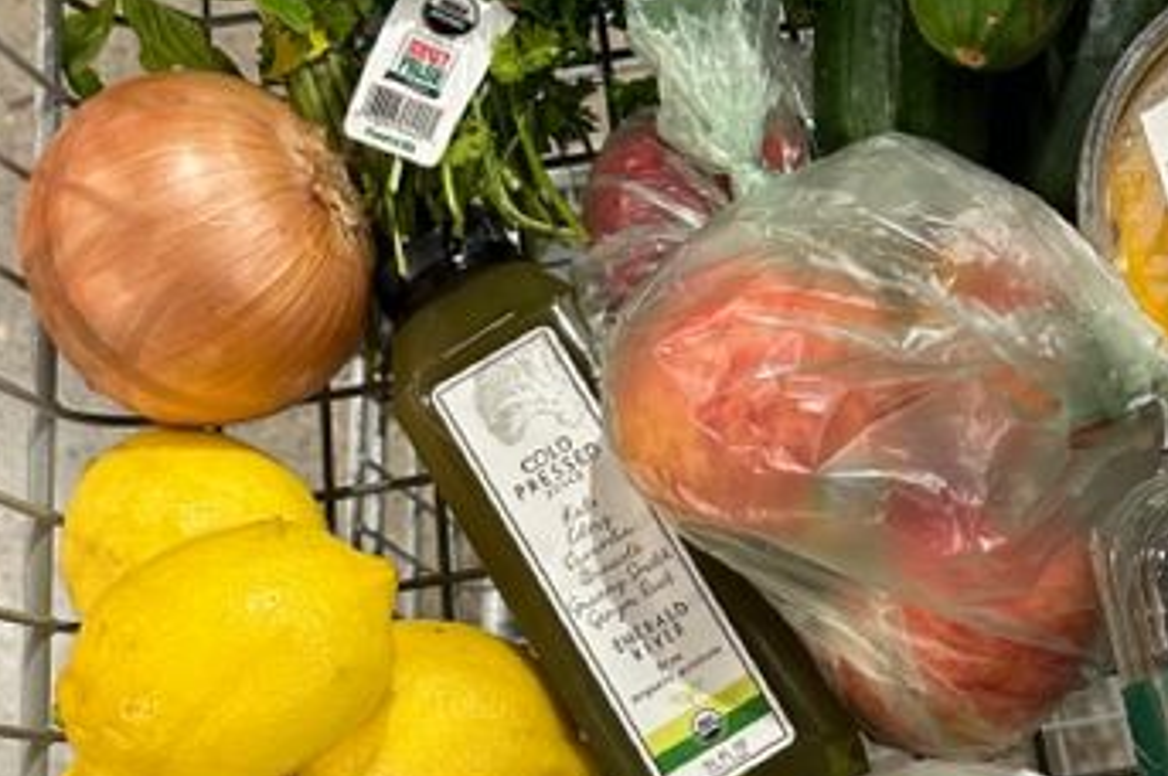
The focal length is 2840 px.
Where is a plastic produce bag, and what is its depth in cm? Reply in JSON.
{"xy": [900, 427], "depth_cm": 70.4}
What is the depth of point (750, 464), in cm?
69.8
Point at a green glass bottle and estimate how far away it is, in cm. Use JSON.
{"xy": [601, 563], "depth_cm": 74.1}
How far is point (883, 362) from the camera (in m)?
0.703
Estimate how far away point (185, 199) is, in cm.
72.9
